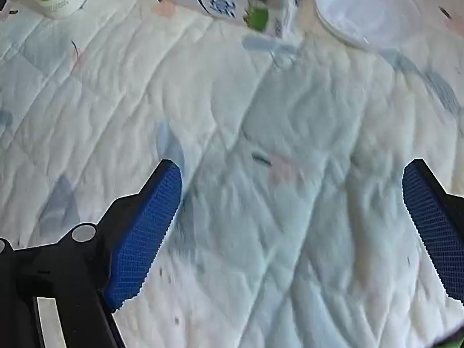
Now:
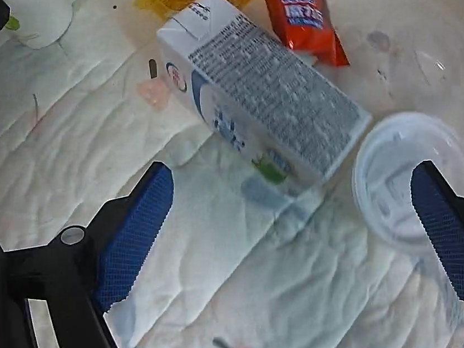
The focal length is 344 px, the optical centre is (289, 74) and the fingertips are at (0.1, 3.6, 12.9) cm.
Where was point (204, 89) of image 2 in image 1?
out of view
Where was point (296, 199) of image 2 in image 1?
[283, 39]
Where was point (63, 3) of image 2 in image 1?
out of view
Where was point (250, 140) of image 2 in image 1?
out of view
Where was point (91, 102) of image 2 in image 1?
[118, 30]
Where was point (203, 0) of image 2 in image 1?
out of view
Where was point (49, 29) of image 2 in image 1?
out of view
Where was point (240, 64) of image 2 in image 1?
out of view
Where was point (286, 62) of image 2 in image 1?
out of view
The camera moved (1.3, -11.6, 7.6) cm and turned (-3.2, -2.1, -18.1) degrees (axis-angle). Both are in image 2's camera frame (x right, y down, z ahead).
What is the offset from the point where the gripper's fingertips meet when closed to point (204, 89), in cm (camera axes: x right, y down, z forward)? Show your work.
In image 1: out of view, so can't triangulate
Estimated depth ≈ 16.6 cm
Right of the camera = (x - centre x) × depth / focal length = (204 - 289) × 16.6 / 344 = -4.1 cm
Down from the camera = (y - centre y) × depth / focal length = (89 - 74) × 16.6 / 344 = 0.7 cm
Offset = (right, down, depth) - fingertips = (-4.1, 0.7, 16.6) - (0.1, 3.6, 12.9) = (-4.2, -2.9, 3.7) cm
Between the fingers? no
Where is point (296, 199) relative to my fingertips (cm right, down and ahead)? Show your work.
In image 1: (283, 39)
Lens distortion: small
Without the rotation = (283, 39) rotated by (3.2, 2.1, 18.1) degrees = (310, 22)
Parallax in y = 22 - 199 = -177 px
Pixels from centre = 22 - 74 = -52 px
Depth = (focal length × move down - pixels from centre × move ahead) / parallax = (344 × (-11.6) - (-52) × 7.6) / (-177) = (-3990.4 - (-395.2)) / (-177) = -3595.2 / (-177) = 20.3 cm
Right of the camera ≈ 0.4 cm
Down from the camera ≈ 7.8 cm
Offset = (right, down, depth) - fingertips = (0.4, 7.8, 20.3) - (0.1, 3.6, 12.9) = (0.3, 4.2, 7.4) cm
Between the fingers? no
